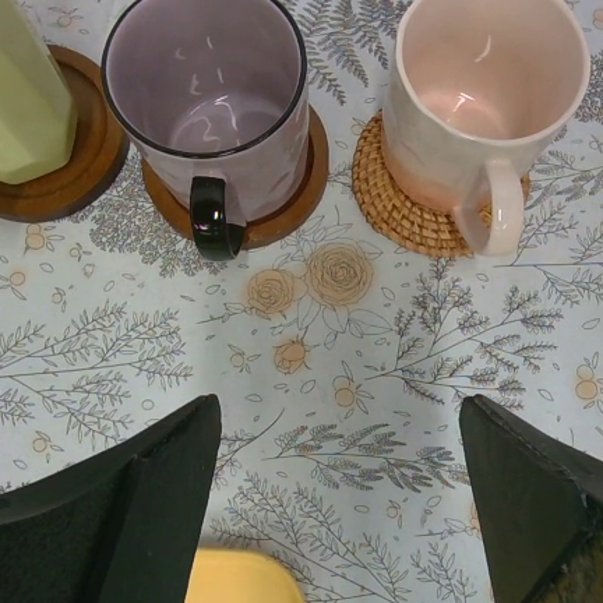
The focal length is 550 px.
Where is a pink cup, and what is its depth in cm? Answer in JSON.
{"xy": [492, 73], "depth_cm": 29.2}
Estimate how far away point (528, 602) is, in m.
0.098
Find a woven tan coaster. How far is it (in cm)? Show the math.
Location: (419, 229)
Opposite edges: (357, 142), (435, 256)
Size in the image = √((435 − 357)² + (256 − 142)²) = 138 px
Actual size ≈ 8.4 cm
Distance from the camera = focal length × actual size / size in the image = 550 × 8.4 / 138 = 33.5 cm
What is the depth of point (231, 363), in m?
0.308
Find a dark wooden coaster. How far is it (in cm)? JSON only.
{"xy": [63, 191], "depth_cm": 31.0}
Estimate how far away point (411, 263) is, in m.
0.321
